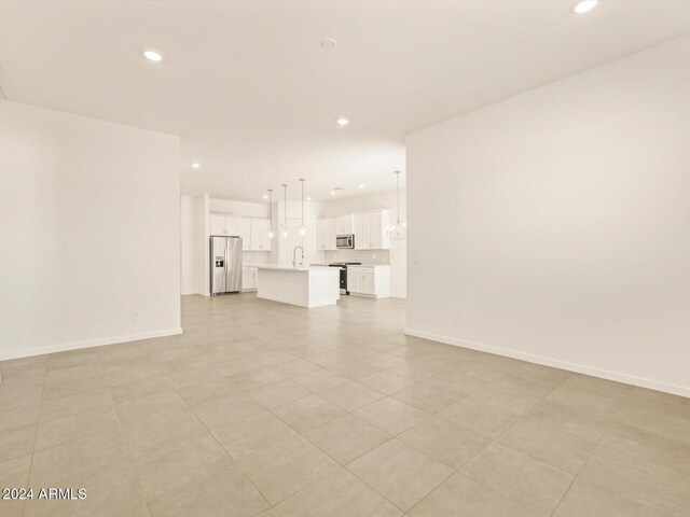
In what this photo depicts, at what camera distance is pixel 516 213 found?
373 cm

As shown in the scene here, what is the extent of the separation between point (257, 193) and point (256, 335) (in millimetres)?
5659

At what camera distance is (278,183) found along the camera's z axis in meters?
8.14

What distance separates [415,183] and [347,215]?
17.6 feet

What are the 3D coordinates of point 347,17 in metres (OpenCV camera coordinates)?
(0.02, -1.88, 2.48)

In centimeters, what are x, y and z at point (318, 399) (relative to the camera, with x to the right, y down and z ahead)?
(-23, 120, 271)

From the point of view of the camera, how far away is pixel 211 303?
8.06m

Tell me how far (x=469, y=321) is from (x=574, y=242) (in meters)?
1.50

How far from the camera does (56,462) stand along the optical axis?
1882 millimetres

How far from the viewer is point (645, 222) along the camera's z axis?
9.55ft

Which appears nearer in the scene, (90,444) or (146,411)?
(90,444)

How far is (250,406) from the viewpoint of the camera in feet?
8.45

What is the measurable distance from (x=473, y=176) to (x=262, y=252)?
8.52 meters

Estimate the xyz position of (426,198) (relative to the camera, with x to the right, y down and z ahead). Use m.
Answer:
(1.19, -0.87, 4.63)

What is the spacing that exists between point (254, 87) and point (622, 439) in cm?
442

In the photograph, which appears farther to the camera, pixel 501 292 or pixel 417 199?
pixel 417 199

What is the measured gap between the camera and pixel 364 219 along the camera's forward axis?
9555mm

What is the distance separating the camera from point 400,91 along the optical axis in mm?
3574

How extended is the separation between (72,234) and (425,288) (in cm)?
476

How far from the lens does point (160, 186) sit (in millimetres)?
4730

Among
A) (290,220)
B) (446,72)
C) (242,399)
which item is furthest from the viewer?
(290,220)

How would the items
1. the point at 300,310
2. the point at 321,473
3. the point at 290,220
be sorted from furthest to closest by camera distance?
the point at 290,220 → the point at 300,310 → the point at 321,473

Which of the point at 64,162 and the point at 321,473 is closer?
the point at 321,473
